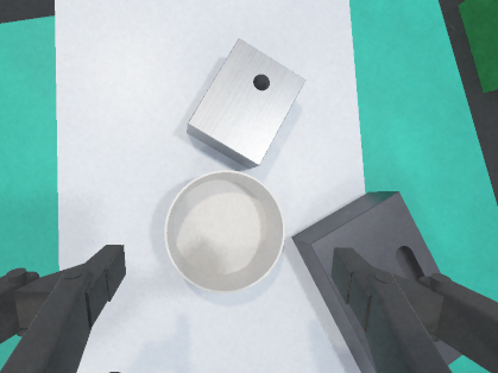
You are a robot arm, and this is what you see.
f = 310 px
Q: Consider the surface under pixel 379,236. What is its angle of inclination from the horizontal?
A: approx. 0°
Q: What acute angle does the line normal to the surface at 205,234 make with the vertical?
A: approx. 0°
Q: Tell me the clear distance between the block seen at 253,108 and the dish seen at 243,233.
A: approx. 9mm
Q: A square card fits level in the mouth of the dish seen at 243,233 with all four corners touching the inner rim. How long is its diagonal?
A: approx. 71mm
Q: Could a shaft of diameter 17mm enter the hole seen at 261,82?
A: nope
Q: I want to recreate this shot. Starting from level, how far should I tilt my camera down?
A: approx. 77°
